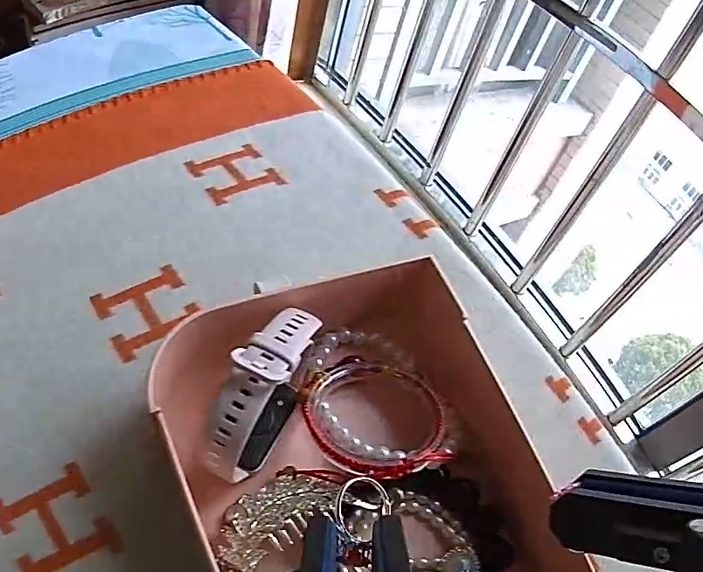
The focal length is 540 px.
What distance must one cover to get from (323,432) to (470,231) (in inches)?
25.99

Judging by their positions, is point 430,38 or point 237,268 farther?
point 430,38

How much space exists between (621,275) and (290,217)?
48.4 cm

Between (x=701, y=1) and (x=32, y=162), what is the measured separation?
589 mm

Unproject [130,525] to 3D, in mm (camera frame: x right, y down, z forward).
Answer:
(-91, 94, 189)

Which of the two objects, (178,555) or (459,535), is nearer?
(178,555)

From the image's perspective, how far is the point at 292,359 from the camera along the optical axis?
18.6 centimetres

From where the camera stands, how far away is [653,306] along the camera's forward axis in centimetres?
58.3

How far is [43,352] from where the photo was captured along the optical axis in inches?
8.91

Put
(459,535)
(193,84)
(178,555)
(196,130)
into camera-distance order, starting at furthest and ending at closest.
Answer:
1. (193,84)
2. (196,130)
3. (459,535)
4. (178,555)

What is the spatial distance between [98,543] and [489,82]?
72.8 centimetres

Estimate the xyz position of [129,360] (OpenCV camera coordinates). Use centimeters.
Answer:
(-10.3, 3.2, 23.4)

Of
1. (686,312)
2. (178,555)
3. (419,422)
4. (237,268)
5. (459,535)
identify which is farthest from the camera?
(686,312)

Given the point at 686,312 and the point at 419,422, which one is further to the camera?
the point at 686,312

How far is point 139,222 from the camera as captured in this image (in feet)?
0.931

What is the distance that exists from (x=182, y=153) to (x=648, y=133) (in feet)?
1.580

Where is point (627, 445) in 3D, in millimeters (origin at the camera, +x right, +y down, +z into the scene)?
(393, 209, 666)

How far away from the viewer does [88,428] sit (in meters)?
0.210

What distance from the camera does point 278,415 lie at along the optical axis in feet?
0.725

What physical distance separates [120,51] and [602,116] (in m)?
0.510

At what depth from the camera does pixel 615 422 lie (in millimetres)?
668

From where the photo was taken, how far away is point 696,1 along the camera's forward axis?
40.4cm

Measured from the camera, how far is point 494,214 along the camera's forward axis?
2.603 feet
